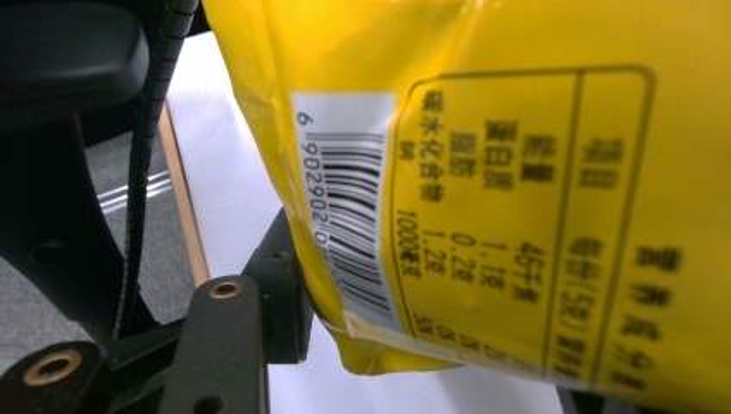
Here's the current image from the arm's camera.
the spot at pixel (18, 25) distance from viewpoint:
19.3 centimetres
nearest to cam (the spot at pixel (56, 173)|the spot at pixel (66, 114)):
the spot at pixel (66, 114)
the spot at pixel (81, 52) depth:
18.1 centimetres
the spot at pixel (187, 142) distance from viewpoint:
23.9 centimetres
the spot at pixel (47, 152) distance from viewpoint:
21.8 centimetres
